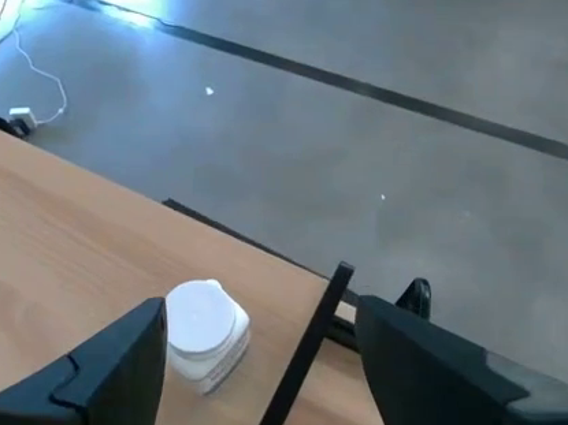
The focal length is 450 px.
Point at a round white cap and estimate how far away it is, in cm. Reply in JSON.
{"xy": [200, 312], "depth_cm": 22.9}
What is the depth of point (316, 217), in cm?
152.0
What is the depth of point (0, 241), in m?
0.35
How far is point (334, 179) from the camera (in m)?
1.60
